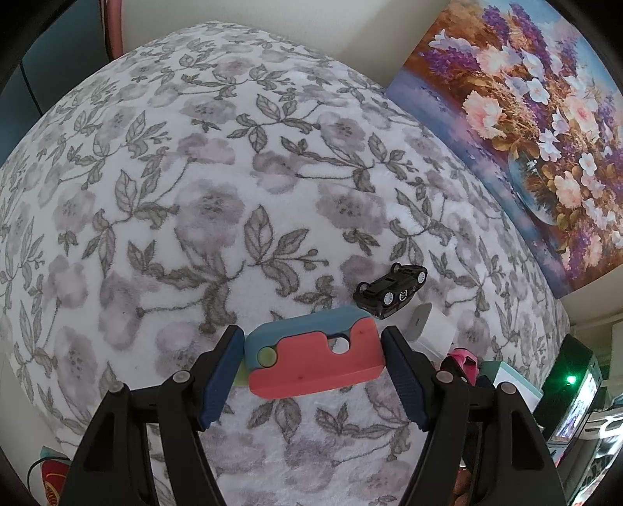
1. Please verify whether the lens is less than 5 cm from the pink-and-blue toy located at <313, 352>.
Nope
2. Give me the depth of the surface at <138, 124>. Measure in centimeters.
Close to 19.0 cm.
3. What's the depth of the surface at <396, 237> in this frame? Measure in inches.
9.1 in from the camera.
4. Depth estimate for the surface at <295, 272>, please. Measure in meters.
Close to 0.194 m.
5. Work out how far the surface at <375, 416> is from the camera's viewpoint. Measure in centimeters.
Somewhere near 17.7 cm.
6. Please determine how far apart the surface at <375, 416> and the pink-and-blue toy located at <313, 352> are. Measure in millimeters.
It comes to 128 mm.
